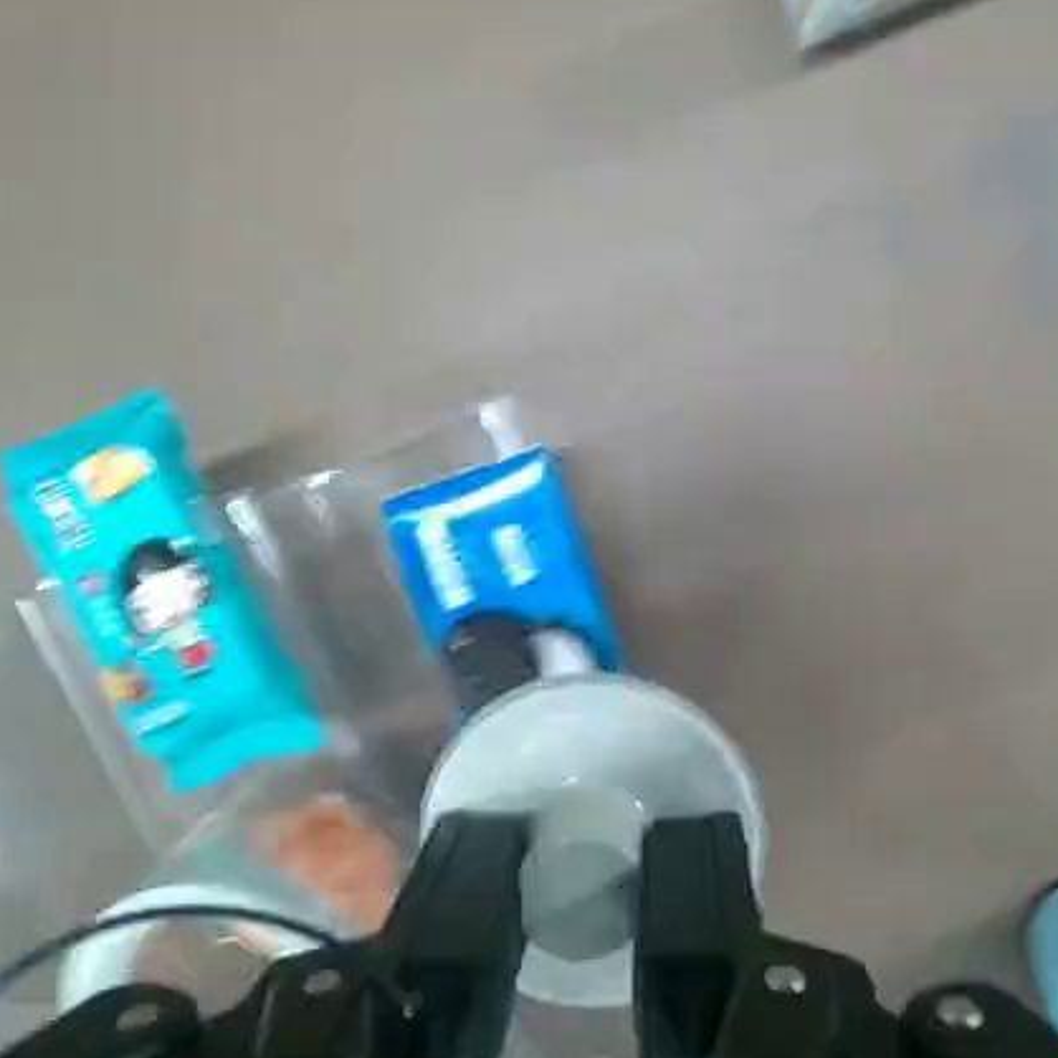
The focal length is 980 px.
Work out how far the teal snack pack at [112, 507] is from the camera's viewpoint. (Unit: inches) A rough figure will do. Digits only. 12
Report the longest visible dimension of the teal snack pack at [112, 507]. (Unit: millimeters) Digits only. 119
